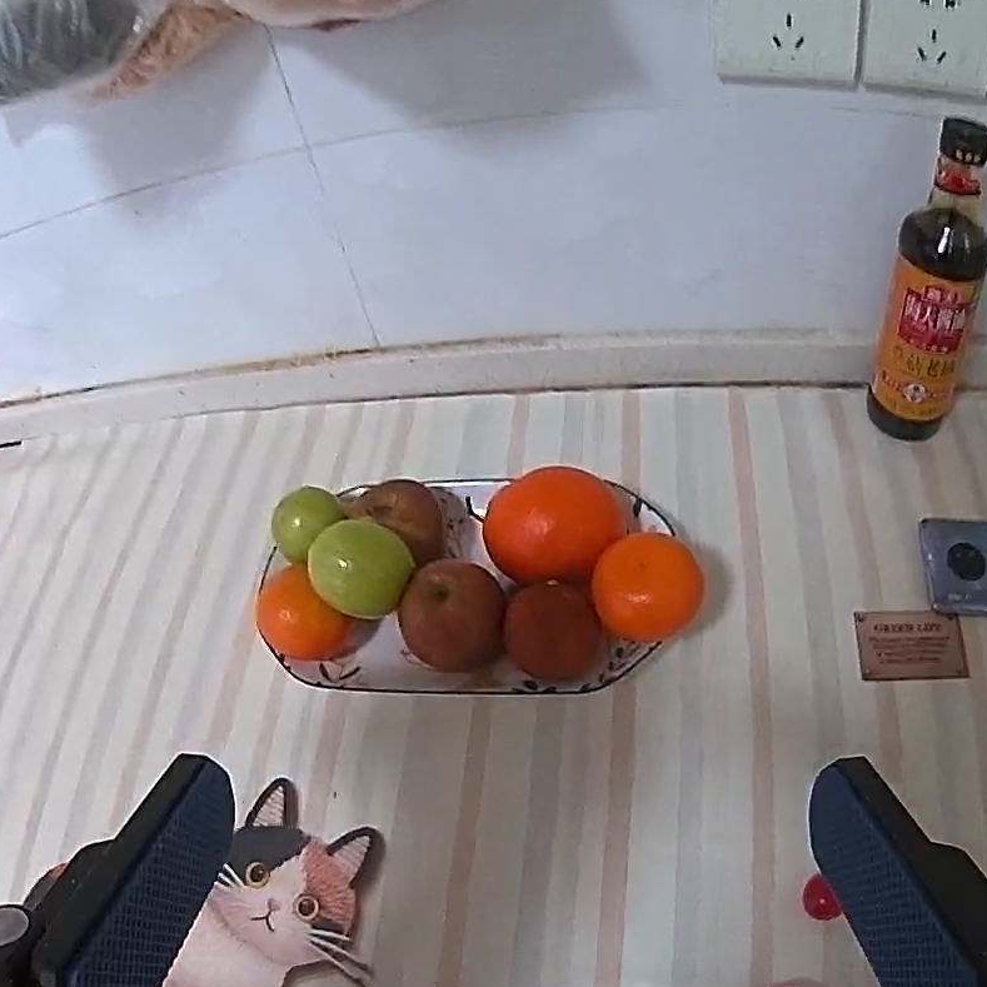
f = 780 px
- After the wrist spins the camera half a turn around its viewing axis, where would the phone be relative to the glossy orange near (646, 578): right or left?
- Left.
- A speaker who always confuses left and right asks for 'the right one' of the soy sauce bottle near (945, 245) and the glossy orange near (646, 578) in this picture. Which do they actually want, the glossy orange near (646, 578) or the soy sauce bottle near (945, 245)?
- The glossy orange.
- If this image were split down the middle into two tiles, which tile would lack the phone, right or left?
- Left.
